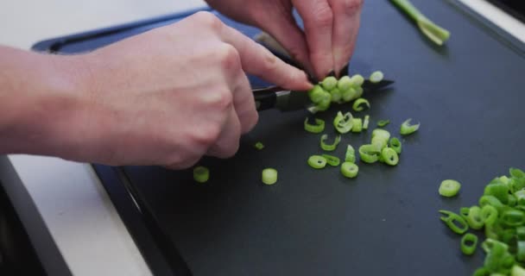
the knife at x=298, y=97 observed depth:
788 mm.
